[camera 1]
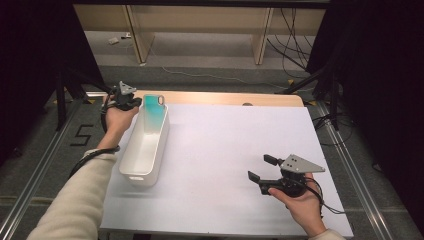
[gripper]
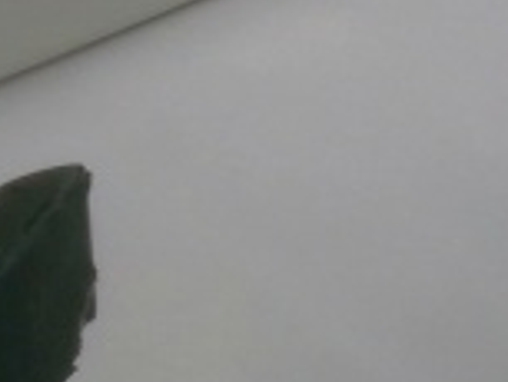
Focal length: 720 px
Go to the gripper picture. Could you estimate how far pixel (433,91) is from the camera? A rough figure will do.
Around 13in.
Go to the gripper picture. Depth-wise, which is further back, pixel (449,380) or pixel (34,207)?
Pixel (449,380).
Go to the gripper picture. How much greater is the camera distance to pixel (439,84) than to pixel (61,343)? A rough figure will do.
Around 10in.
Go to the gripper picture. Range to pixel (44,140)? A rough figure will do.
Around 13in.
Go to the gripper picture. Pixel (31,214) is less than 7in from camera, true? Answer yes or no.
Yes.
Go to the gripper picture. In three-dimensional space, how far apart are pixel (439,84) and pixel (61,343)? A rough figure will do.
Around 11in.
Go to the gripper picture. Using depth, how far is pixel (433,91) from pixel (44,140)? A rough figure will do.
Around 7in.
